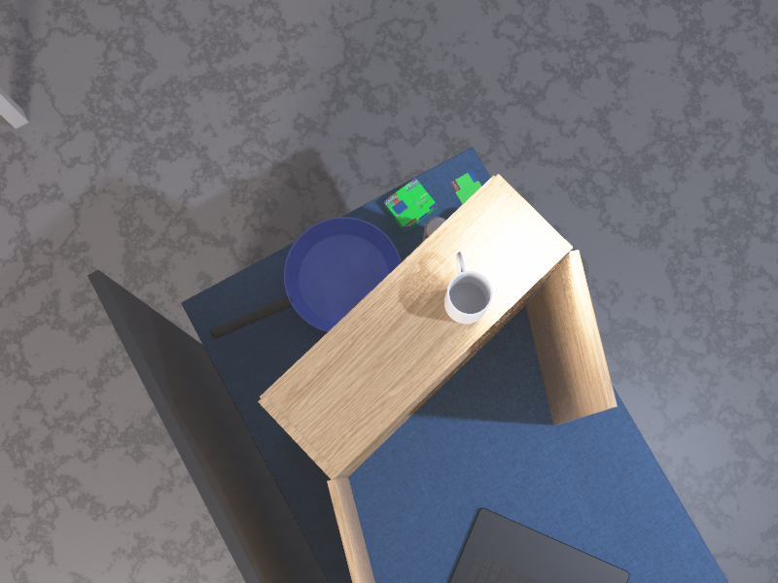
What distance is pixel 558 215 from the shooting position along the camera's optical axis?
303.5cm

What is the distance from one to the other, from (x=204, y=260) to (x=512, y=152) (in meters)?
0.906

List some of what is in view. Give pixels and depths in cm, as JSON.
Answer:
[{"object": "mug", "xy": [467, 293], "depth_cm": 167.4}]

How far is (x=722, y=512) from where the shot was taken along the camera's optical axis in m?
2.901

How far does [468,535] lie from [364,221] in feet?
2.167

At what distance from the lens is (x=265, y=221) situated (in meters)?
3.030

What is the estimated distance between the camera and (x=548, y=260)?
1687mm

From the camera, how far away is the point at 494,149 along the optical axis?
306.6 centimetres

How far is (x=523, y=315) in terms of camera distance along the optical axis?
7.326ft

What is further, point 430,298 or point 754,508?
point 754,508

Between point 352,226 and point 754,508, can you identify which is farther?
point 754,508

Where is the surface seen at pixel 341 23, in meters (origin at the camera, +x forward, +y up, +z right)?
(3.127, 0.765, -0.135)

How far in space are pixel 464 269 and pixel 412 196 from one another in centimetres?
65.9

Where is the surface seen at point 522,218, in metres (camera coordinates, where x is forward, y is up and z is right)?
(1.699, 0.114, 0.207)

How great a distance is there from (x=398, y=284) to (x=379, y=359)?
119 mm

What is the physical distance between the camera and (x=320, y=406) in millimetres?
1649

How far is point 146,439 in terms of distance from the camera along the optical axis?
2.929 m

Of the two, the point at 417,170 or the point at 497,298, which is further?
the point at 417,170
